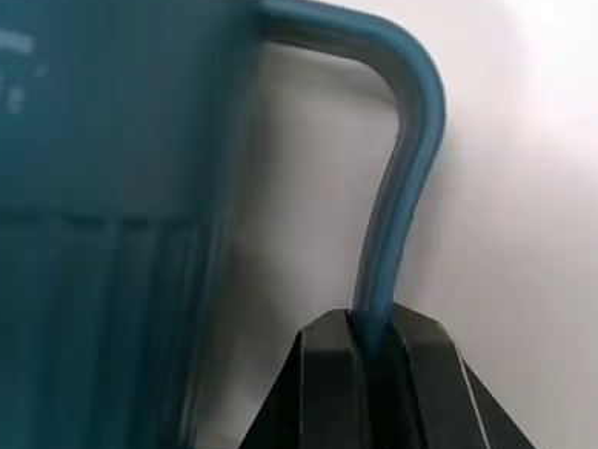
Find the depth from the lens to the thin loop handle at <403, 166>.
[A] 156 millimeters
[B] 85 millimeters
[B]
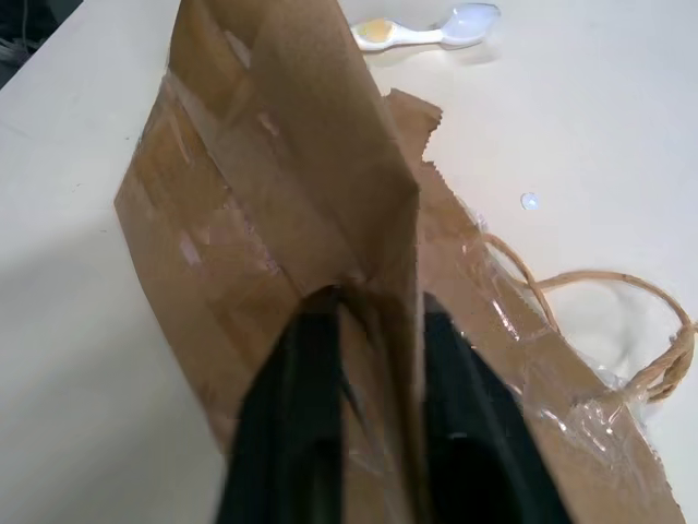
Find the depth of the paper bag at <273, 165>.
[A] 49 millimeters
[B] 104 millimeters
[B]
